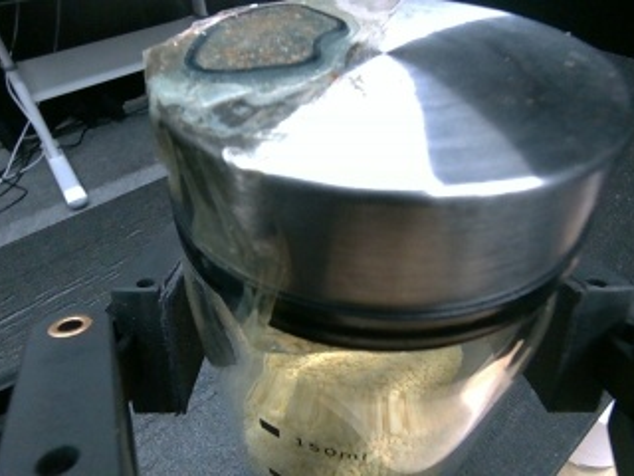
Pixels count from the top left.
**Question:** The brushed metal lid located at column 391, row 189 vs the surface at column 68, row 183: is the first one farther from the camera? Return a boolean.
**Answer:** False

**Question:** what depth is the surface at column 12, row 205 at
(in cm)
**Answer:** 167.4

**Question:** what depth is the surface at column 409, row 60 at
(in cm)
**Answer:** 7.0

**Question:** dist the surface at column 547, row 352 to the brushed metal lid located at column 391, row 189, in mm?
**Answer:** 55

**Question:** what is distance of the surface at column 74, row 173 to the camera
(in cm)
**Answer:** 177.0

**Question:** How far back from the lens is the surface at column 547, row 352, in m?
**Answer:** 0.082

